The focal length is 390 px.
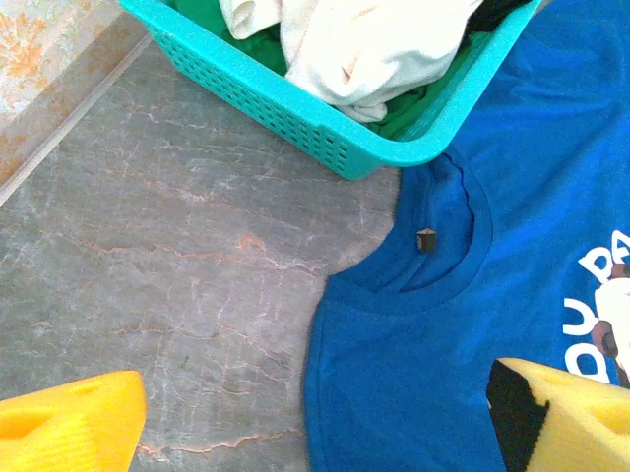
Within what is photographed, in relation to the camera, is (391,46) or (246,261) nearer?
(391,46)

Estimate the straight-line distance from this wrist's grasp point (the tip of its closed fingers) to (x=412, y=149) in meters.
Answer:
0.148

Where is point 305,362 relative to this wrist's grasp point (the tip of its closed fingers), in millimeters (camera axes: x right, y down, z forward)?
(-4, 51, 171)

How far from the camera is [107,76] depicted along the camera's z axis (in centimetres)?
34.6

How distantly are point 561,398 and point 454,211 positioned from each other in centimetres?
24.9

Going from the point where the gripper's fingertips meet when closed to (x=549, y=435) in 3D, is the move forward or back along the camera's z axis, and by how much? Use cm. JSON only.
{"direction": "back", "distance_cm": 2.3}

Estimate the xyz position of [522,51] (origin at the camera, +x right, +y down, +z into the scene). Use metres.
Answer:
(0.197, -0.172, 0.356)

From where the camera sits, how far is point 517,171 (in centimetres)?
32.6

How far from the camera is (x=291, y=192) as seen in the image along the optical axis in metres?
0.306

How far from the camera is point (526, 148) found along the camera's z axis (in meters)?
0.334

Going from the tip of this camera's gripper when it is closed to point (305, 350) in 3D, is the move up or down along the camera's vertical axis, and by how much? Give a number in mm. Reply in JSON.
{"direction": "down", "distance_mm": 44}

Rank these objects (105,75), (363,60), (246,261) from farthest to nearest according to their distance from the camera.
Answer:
1. (105,75)
2. (246,261)
3. (363,60)

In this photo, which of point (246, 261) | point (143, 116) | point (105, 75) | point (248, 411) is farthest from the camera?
point (105, 75)

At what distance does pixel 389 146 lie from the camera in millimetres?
205

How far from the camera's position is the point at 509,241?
300 mm

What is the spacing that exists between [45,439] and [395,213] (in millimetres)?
276

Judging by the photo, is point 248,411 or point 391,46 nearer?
point 391,46

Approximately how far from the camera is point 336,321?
0.273m

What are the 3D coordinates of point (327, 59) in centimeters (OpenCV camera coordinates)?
(1.0, -10.5, 22.7)

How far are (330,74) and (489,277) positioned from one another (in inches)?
7.40

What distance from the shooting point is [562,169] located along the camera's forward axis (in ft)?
1.085

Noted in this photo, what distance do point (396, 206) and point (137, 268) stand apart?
0.201 m

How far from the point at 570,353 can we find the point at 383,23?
0.860ft

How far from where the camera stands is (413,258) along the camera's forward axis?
0.292 metres

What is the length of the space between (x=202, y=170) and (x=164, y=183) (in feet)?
0.098

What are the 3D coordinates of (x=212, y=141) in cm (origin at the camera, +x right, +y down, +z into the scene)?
(-7.9, -7.8, 31.3)

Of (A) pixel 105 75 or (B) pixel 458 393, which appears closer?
(B) pixel 458 393
